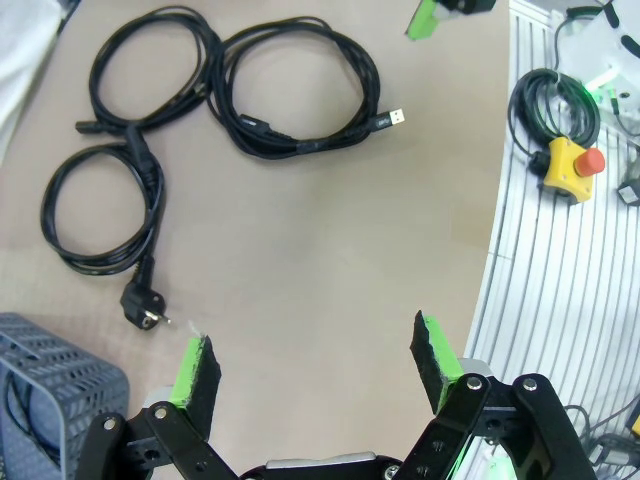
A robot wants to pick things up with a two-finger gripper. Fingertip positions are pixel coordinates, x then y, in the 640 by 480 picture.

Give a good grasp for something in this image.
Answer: [[86, 284], [93, 245]]

